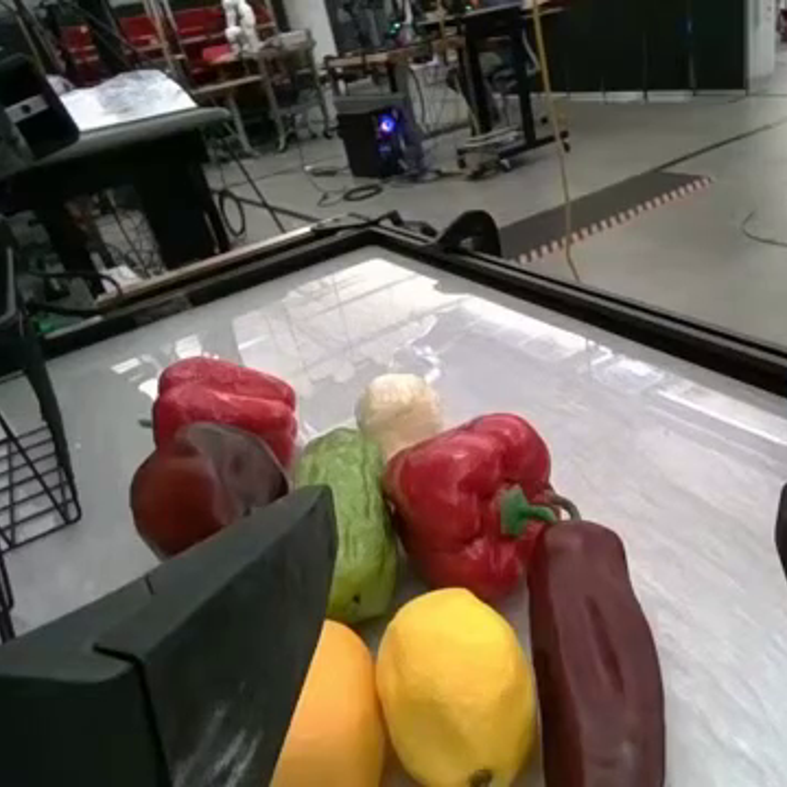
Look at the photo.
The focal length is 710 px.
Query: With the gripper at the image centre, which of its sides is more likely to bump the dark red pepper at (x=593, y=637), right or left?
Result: right
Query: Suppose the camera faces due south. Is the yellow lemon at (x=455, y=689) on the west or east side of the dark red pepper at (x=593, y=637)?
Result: east
